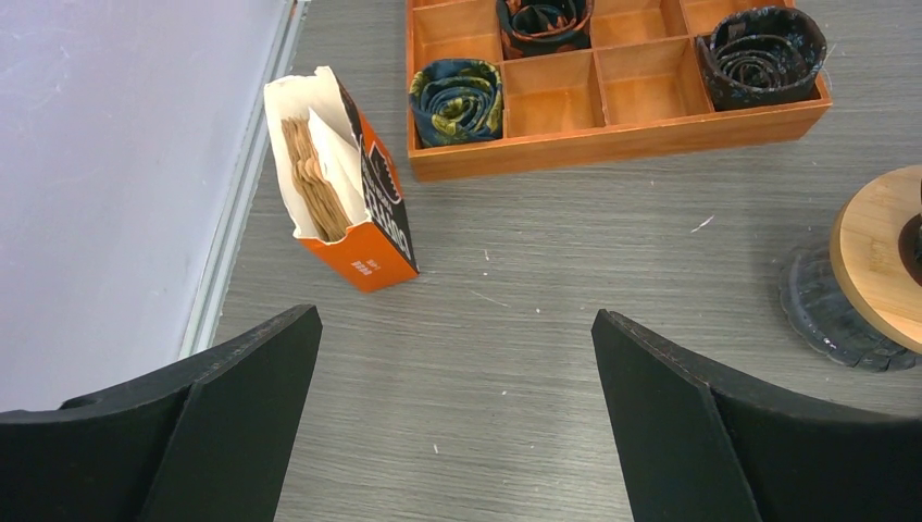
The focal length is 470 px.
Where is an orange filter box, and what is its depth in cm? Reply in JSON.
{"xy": [370, 256], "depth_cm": 34.6}
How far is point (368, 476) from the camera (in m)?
0.370
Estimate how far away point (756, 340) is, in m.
0.362
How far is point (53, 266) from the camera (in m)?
0.349
